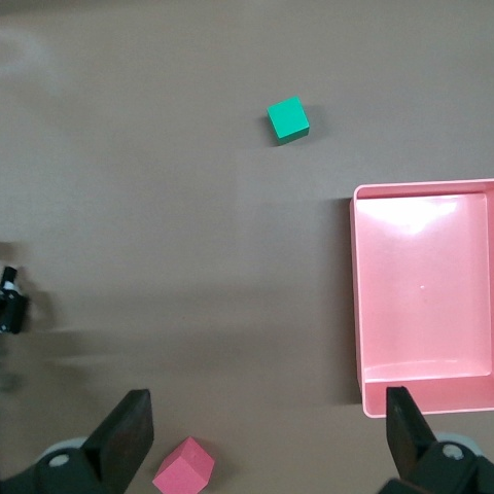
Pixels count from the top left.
In the photo, does the green cube at (287, 115) lie right or left of the pink bin at (443, 247)?
left

Hey, quick question: would the green cube at (287, 115) be too wide for the gripper if the fingers open to 3 inches? Reply YES or NO.
NO

